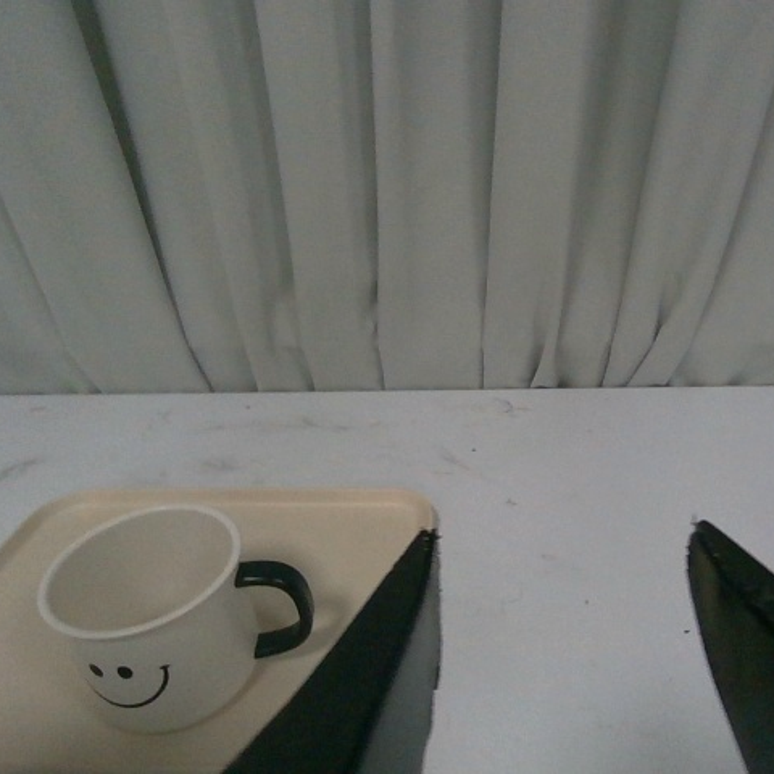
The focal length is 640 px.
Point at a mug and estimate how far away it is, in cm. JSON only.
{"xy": [179, 661], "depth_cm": 29.5}
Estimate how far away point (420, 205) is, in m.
0.510
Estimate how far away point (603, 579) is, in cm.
43.5
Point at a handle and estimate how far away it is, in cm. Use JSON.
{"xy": [282, 576], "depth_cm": 32.5}
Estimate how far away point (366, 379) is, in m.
0.625
